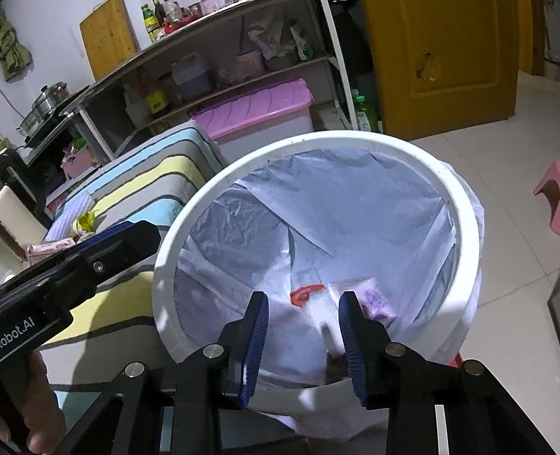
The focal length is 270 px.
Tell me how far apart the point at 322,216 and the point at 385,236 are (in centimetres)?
7.0

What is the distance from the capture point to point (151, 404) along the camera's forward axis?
0.194 feet

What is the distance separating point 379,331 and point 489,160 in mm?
1007

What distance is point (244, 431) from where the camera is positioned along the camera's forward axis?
0.179m

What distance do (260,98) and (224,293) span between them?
0.832 m

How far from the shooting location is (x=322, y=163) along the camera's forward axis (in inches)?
9.48

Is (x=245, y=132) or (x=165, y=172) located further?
(x=245, y=132)

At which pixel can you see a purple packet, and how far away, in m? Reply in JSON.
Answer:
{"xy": [375, 302], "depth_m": 0.232}

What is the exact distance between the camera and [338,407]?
86mm

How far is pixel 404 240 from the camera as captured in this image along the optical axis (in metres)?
0.200

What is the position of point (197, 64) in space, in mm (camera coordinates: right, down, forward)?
(-349, -665, 905)

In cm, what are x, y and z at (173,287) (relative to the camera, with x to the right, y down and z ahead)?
(-7.7, 4.3, 17.8)

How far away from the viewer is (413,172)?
17.7 cm

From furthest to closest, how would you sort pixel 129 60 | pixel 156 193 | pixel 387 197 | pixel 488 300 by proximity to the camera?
pixel 129 60 > pixel 488 300 > pixel 156 193 > pixel 387 197

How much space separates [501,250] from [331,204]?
0.586m

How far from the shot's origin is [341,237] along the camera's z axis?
27.5 cm

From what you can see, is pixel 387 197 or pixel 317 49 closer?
pixel 387 197

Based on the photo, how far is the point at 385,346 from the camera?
74mm
